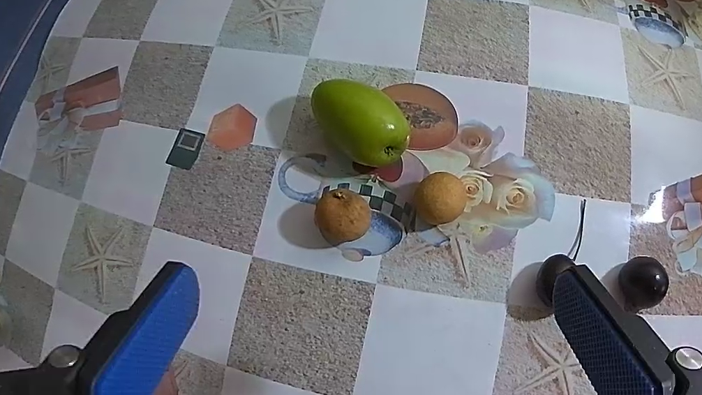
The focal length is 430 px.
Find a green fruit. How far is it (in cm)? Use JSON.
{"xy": [360, 121], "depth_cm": 20.5}
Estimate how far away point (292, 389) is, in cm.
18.4
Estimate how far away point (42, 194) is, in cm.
23.7
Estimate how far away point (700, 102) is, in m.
0.223
